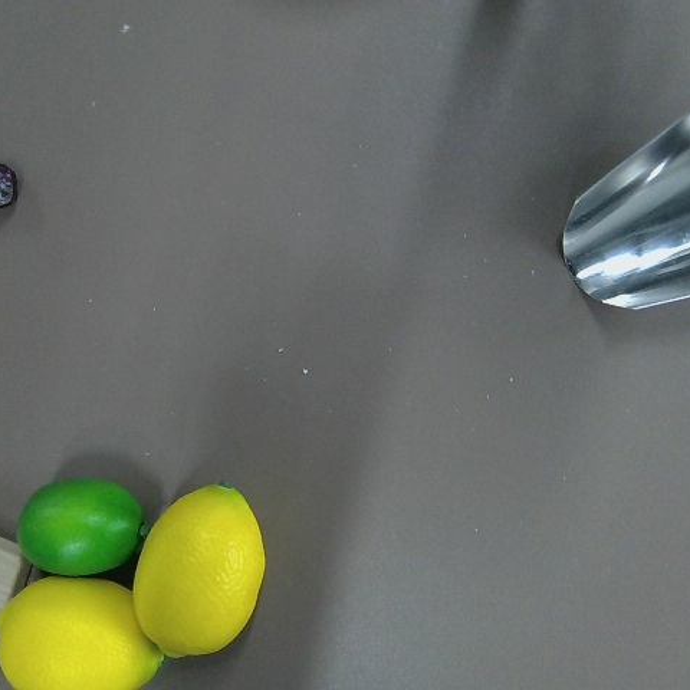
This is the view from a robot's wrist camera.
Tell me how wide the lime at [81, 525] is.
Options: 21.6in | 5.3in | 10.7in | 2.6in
2.6in
